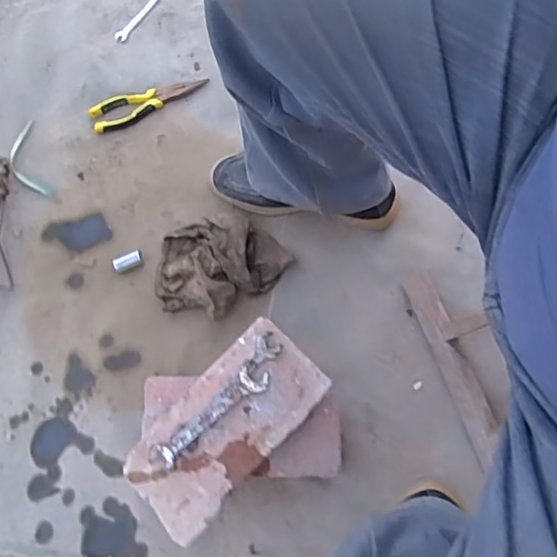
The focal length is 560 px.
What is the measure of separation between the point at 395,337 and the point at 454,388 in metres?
0.097

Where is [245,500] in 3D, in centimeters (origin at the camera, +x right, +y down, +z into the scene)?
(-4.1, 26.8, 71.2)

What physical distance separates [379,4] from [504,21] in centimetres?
7.9

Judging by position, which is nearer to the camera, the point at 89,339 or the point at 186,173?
the point at 89,339

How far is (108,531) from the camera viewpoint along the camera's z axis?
0.702 m

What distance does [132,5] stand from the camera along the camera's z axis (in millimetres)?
884

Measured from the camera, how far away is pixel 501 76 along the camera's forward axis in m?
0.355

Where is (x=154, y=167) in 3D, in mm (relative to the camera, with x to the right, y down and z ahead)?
(-189, -170, 828)

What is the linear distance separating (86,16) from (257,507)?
0.788 m

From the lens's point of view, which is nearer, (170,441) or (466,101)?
(466,101)

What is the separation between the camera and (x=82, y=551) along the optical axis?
27.31 inches

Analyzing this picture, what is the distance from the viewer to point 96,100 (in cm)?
83.8

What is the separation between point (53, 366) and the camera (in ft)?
2.442

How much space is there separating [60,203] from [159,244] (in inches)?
6.31

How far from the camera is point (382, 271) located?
2.618ft

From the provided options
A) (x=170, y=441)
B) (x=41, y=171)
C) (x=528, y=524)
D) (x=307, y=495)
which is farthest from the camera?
(x=41, y=171)

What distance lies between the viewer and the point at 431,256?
0.796 meters

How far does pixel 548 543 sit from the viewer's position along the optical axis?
1.041 ft

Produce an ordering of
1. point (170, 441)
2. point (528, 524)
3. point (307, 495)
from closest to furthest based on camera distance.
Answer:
point (528, 524) → point (170, 441) → point (307, 495)

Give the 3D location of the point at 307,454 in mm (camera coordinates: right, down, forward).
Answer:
(33, 203, 680)

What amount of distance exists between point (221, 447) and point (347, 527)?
20.7 centimetres

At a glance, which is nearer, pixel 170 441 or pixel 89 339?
pixel 170 441

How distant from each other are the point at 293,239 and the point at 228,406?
0.885 ft
